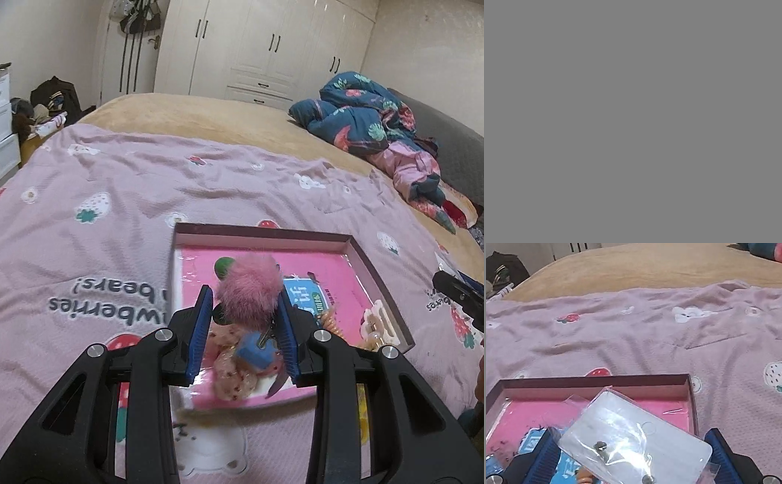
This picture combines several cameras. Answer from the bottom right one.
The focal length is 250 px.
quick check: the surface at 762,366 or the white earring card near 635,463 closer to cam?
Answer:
the white earring card near 635,463
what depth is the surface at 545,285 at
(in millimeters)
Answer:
977 millimeters
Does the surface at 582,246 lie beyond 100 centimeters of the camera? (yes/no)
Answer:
yes
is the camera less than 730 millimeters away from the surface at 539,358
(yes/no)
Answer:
yes
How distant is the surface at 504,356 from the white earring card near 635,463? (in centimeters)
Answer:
47.2 centimeters
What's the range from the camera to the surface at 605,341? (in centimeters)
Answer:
44.7 centimeters
